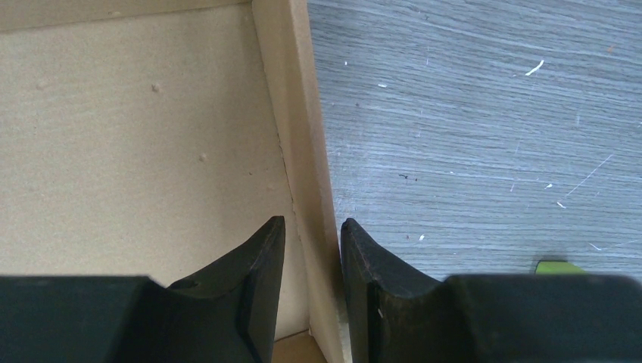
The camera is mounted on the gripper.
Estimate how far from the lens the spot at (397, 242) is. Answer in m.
0.192 metres
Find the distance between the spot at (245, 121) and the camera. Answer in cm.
15.7 centimetres
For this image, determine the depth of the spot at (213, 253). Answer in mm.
173 millimetres
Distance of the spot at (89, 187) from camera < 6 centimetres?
Nope
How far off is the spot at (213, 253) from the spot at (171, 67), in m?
0.094 metres
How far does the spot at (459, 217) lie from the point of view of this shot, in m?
0.195 metres
